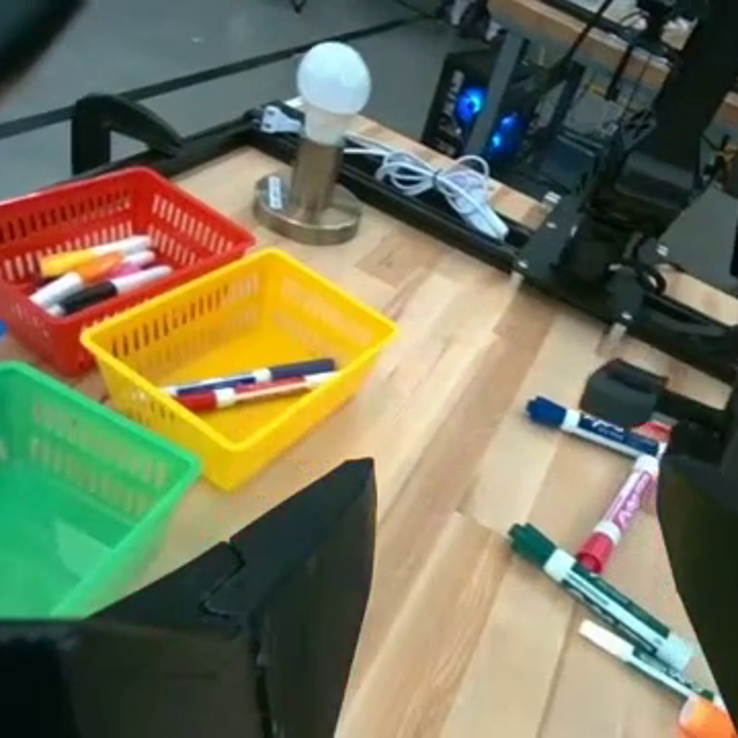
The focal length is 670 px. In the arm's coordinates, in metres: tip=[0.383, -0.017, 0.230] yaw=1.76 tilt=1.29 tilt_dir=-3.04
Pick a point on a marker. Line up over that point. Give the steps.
Marker: at (638, 484)
Going straight down, the gripper lands: below the picture
Offset right in the picture: about 0.177 m
Offset up in the picture: about 0.246 m
Picture right, in the arm's axes = (cos(yaw), sin(yaw)) = (cos(1.76), sin(1.76)) = (-0.188, 0.982)
Picture up, in the arm's axes = (-sin(yaw), cos(yaw)) = (-0.982, -0.188)
Move = offset right * picture right + offset up * picture up = 0.177 * (-0.188, 0.982) + 0.246 * (-0.982, -0.188) = (-0.275, 0.128) m
New position = tip + move = (0.383, -0.017) + (-0.275, 0.128) = (0.108, 0.111) m
Length of the move = sqrt((-0.275)^2 + 0.128^2) = 0.303 m
Lined up to begin with (within 0.02 m)? 0.303 >= 0.02, so no
